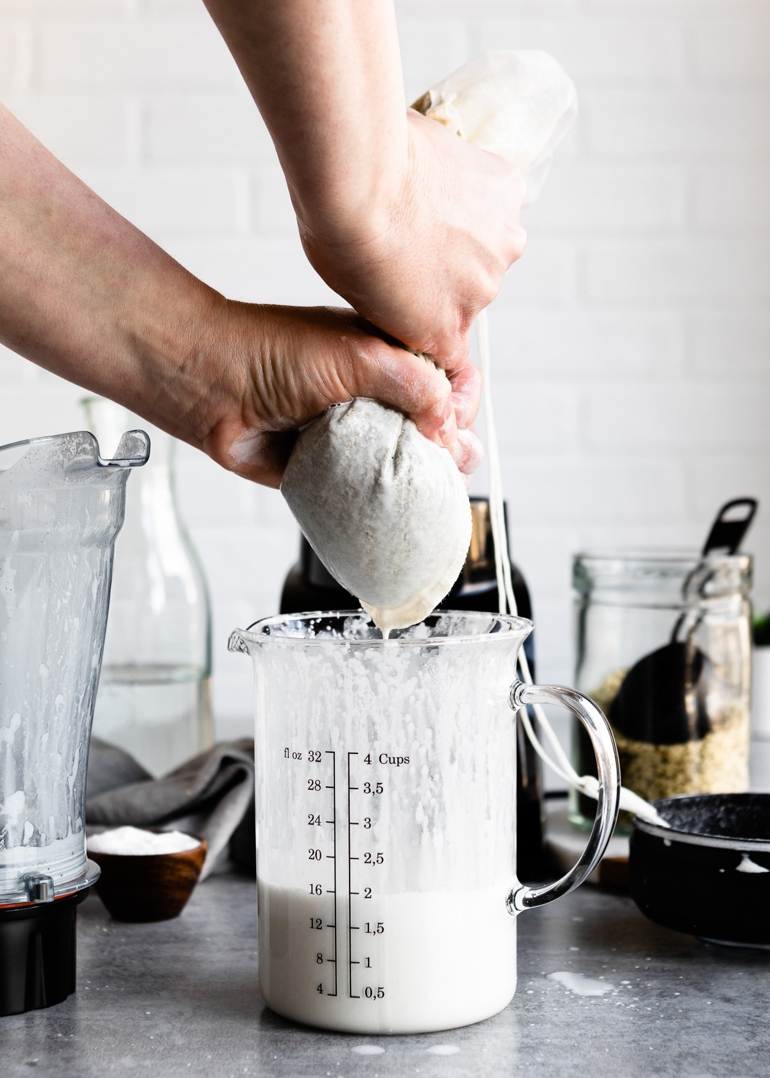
distance from camera to the wooden bowl:
92 centimetres
lens-to-surface at (308,717) distance:
78 centimetres
line length the wooden bowl at pixel (148,882) to the surface at (308,717):
20 centimetres
